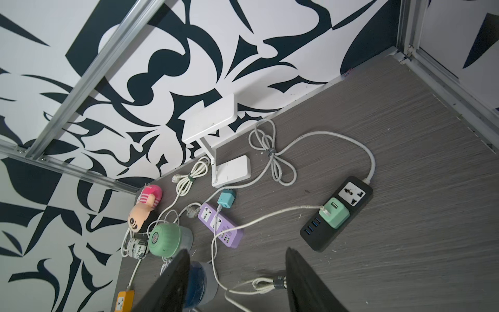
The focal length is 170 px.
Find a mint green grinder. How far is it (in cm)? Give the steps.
Pixel: (170, 237)
Opposite edges: (149, 237), (192, 243)
Apparent span = sqrt((192 - 149)**2 + (243 - 237)**2) = 43 px
Real span ~ 12.6 cm
Depth = focal length * real span / apparent span = 170 * 12.6 / 43 = 49.8 cm
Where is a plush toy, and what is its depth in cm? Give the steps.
Pixel: (143, 215)
Opposite edges: (136, 203), (157, 216)
Apparent span = sqrt((157 - 136)**2 + (216 - 203)**2) = 25 px
Real span ~ 9.3 cm
Depth = focal length * real span / apparent span = 170 * 9.3 / 25 = 63.2 cm
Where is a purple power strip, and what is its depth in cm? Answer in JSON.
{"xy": [231, 238], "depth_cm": 45.7}
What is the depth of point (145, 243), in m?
0.635
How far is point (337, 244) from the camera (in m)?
0.351
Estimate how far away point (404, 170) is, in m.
0.338
